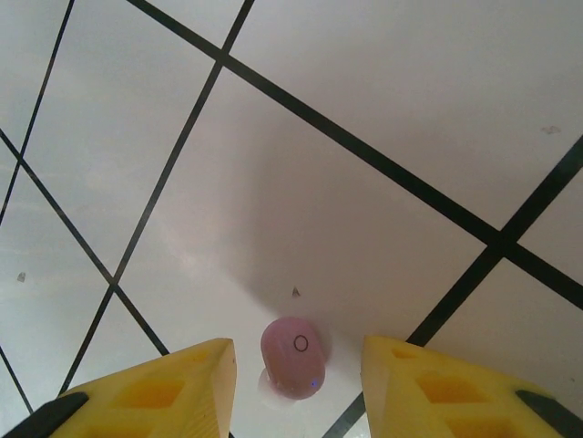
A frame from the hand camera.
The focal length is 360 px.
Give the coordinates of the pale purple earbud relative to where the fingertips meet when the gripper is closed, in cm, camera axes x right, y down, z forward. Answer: -0.1, 0.0, -0.1
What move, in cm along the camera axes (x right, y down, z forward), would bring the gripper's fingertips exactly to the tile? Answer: 2.1, -5.6, -0.1
